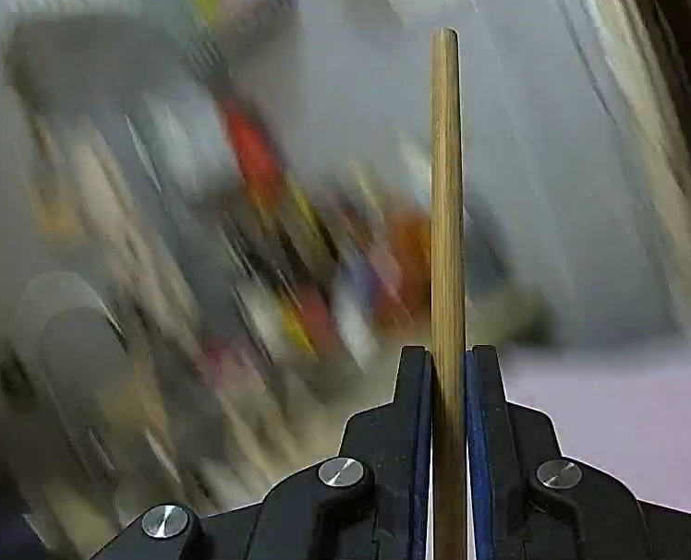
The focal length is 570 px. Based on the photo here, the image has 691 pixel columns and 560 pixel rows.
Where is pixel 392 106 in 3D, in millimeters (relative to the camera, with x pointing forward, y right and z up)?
(906, 73, 286)

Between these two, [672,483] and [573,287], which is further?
[573,287]

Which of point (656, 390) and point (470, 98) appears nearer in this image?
point (656, 390)

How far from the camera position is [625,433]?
15.12 inches

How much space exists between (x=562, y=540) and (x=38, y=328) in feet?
3.080

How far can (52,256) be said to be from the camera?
0.870 meters

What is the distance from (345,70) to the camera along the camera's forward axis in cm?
94.5

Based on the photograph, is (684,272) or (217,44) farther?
(217,44)

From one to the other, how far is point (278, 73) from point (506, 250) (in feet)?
1.858

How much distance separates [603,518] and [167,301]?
934 millimetres

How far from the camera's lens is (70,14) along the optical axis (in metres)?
0.832

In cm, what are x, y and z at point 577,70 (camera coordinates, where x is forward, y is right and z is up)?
(68.1, 30.9, 28.1)

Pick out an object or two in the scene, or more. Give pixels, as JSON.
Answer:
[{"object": "chopstick", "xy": [444, 189]}]

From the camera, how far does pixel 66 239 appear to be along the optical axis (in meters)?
0.889

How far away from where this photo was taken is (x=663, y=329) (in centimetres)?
73.3

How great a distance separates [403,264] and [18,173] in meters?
0.662

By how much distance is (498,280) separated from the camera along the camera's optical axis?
0.843m

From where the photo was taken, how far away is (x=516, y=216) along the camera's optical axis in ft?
2.711
